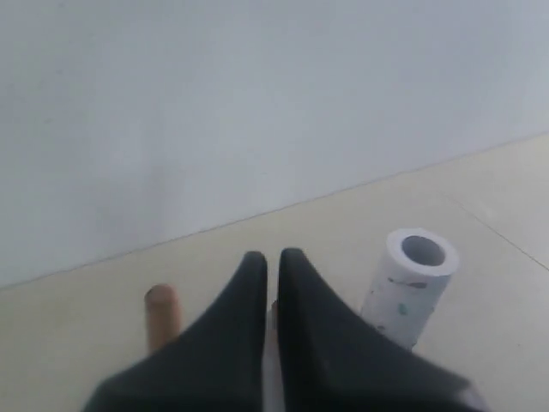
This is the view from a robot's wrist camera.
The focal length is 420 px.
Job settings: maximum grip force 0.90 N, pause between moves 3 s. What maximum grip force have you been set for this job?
0.90 N
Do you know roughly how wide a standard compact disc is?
A standard compact disc is 12 centimetres in diameter.
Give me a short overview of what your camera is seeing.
Dark gripper fingers reach up from the bottom of the view over a pale beige surface, with a plain light grey wall behind it. A white hollow cylinder stands on the right, and a brown rounded-top object stands on the left. Something pale is partly hidden behind the fingers.
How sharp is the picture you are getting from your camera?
Soft and slightly blurry
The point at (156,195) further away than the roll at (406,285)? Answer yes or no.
Yes.
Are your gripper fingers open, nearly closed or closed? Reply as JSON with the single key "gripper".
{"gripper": "nearly closed"}
